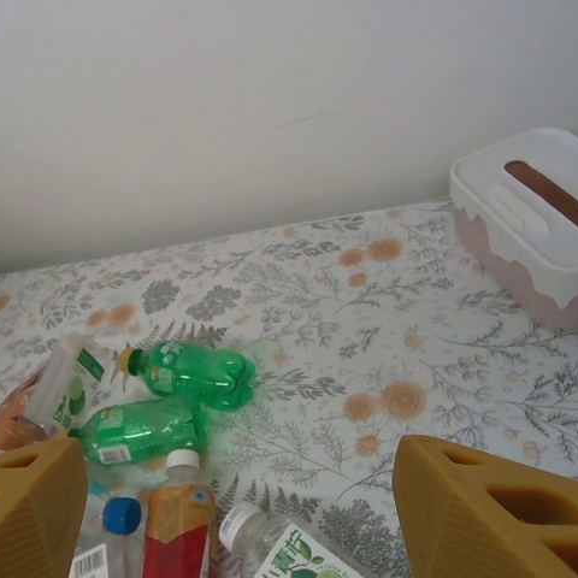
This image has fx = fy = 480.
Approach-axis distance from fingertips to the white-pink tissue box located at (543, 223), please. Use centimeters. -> 32.5 cm.
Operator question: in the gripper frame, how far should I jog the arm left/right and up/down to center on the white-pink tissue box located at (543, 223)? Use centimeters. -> 26.7 cm right, then 5.9 cm down.
